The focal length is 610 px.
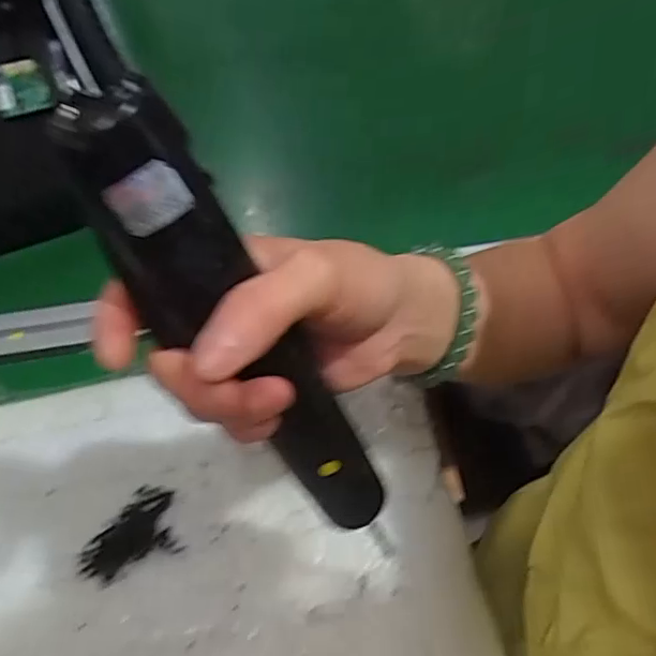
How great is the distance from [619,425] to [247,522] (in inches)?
8.29

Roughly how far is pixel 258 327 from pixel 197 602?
8.13 inches

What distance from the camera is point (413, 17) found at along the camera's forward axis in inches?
45.86

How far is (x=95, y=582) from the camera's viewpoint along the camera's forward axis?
1.101 ft

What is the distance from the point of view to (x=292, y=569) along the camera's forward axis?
13.34 inches

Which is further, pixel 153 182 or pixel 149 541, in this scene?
pixel 149 541

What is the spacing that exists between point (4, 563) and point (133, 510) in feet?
0.240

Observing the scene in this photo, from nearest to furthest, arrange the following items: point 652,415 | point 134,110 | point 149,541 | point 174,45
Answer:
point 134,110, point 652,415, point 149,541, point 174,45

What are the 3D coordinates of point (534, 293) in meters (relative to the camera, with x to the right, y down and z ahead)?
(0.112, -0.019, 0.332)

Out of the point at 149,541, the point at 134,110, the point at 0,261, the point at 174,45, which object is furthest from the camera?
the point at 174,45

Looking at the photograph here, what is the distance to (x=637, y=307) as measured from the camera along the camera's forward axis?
1.103ft

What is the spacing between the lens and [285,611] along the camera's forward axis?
1.072ft

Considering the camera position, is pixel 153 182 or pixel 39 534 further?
pixel 39 534

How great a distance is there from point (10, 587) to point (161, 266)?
24.7 cm

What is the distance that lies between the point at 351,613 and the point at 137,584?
118 mm

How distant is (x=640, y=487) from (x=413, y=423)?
175 millimetres

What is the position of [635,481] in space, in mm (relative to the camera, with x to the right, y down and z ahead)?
(118, 59, 234)

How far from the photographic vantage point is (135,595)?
1.088ft

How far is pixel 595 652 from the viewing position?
0.267 m

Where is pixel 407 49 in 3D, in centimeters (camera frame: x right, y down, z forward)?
(16.6, -57.9, 127.2)

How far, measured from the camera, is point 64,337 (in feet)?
1.476

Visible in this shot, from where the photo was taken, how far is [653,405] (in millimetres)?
228

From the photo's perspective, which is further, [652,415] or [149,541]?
[149,541]
